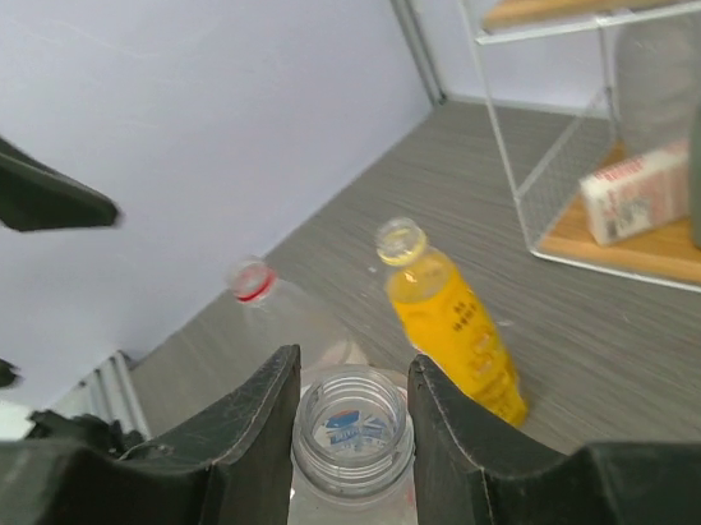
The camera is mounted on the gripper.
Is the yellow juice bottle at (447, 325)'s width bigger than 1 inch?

Yep

